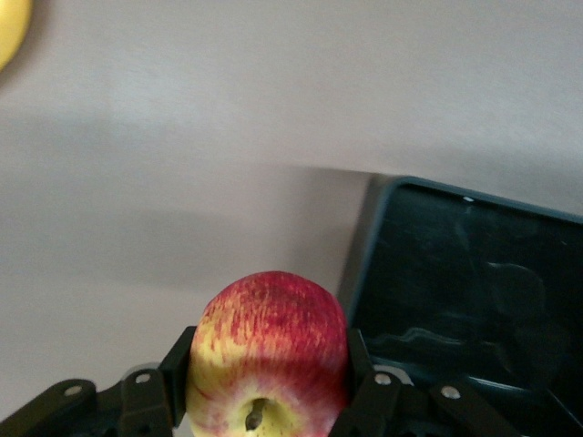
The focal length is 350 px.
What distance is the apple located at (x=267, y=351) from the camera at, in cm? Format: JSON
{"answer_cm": 11.5}

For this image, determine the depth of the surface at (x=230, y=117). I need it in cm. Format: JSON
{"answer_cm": 29.3}

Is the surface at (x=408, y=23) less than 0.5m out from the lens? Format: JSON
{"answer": true}

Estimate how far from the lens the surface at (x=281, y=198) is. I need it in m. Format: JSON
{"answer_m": 0.307}

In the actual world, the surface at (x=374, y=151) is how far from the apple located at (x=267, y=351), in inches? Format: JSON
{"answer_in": 8.6}

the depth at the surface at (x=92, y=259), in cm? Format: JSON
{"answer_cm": 33.3}

